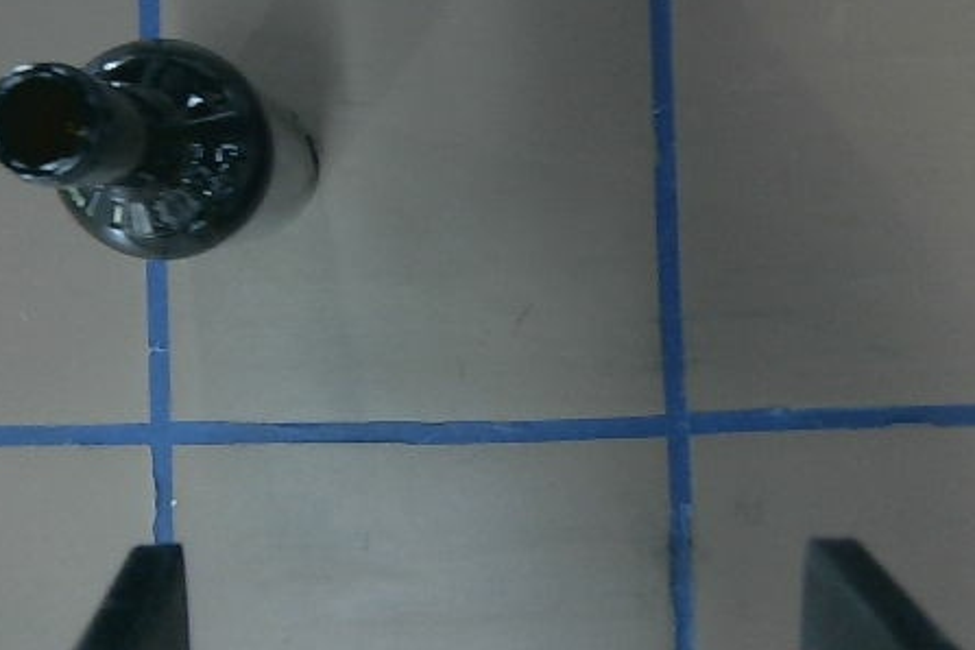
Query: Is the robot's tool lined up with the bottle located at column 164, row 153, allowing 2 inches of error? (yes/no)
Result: no
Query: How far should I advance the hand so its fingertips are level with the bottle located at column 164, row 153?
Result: 13.4 centimeters
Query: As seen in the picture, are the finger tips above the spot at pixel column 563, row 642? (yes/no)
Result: yes
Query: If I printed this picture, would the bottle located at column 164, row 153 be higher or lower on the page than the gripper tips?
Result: higher
